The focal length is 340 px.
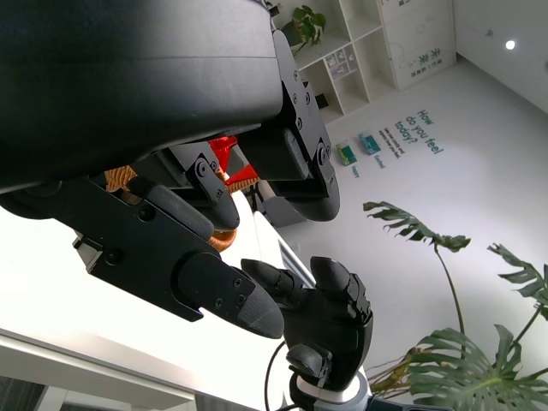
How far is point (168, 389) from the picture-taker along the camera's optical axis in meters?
0.328

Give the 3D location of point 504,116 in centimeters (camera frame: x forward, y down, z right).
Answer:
(321.2, -84.7, 215.8)

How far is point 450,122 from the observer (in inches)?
135.18

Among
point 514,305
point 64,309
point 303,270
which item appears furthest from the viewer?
point 514,305

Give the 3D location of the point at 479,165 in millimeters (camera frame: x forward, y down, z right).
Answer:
(3060, -361, 1825)

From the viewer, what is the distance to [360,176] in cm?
356.6

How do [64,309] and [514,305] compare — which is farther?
[514,305]

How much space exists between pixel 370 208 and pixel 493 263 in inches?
51.50

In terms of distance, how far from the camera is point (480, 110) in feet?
11.036

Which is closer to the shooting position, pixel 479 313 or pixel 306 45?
pixel 479 313

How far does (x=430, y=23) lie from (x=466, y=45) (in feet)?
1.511

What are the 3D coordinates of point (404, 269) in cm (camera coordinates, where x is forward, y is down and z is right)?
(286.3, 54.1, 106.2)

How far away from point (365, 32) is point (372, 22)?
127 mm

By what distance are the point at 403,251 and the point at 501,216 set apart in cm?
82.3

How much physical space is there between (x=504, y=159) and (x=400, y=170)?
89.3cm

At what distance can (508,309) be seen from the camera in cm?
241.5

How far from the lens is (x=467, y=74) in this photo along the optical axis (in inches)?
144.78

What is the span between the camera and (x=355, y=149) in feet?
12.424

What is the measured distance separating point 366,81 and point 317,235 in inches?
78.09

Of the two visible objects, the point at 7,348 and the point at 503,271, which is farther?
the point at 503,271

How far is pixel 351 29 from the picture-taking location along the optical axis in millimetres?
3602

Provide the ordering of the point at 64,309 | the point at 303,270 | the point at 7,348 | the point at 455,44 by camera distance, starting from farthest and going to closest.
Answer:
the point at 455,44
the point at 303,270
the point at 64,309
the point at 7,348

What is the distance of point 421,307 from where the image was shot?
265.1 centimetres
